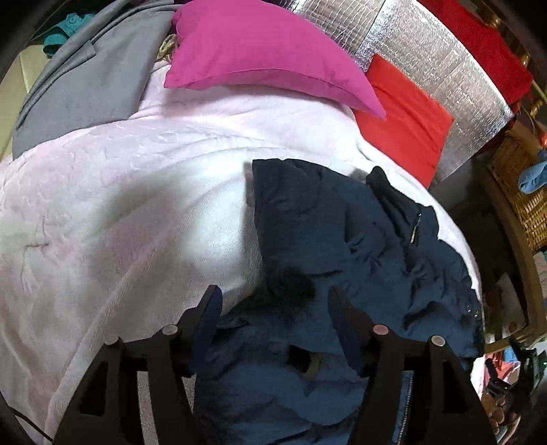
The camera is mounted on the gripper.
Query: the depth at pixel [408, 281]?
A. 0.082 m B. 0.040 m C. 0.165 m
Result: C
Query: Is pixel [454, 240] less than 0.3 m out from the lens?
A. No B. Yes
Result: A
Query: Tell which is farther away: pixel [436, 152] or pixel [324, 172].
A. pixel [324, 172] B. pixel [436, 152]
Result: B
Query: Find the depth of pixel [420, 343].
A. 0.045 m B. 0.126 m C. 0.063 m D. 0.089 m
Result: C
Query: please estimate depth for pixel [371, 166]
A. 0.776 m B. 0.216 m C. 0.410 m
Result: C
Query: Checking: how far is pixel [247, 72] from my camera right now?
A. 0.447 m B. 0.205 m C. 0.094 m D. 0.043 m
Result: B
